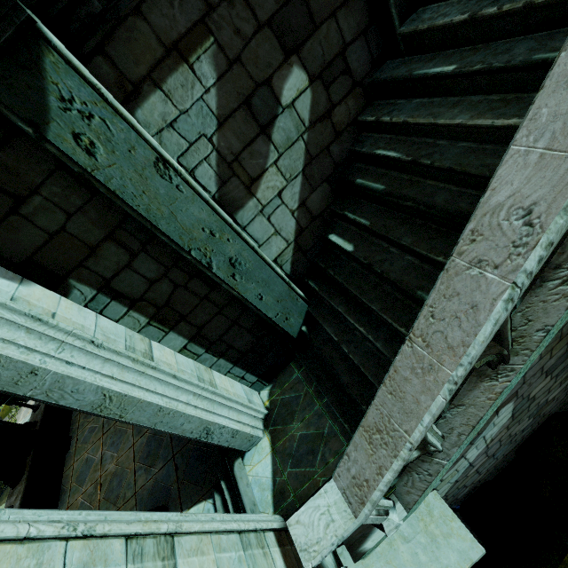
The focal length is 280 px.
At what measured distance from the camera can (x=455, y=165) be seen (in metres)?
2.51

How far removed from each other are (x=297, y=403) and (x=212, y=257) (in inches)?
102

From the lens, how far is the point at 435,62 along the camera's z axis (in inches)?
109

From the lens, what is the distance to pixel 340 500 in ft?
7.63

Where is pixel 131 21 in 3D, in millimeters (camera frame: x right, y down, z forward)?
(-1223, -2107, 2281)

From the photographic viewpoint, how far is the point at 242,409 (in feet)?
13.4

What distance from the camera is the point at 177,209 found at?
2.88 meters

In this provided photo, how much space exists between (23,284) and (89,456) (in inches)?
317

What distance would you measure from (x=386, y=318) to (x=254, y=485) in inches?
121

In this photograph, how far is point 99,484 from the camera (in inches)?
283

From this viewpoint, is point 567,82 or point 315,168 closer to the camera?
point 567,82

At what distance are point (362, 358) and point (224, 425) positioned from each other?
2028 millimetres

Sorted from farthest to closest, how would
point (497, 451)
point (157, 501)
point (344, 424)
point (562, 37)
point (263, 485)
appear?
point (157, 501) → point (497, 451) → point (263, 485) → point (344, 424) → point (562, 37)

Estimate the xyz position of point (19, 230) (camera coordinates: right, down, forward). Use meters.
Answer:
(-2.42, -0.49, 2.60)

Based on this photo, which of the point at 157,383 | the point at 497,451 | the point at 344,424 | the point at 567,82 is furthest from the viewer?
the point at 497,451

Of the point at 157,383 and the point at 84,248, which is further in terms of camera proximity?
the point at 157,383

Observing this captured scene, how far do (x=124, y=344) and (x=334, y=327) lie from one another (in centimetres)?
256

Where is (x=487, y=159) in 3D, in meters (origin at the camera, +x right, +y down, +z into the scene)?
(1.69, -1.03, 2.35)

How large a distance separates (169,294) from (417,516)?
4.25 metres

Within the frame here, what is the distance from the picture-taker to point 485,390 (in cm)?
242

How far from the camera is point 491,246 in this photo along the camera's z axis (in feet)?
4.74

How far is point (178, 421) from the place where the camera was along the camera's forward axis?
3.36 m

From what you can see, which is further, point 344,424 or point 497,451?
point 497,451
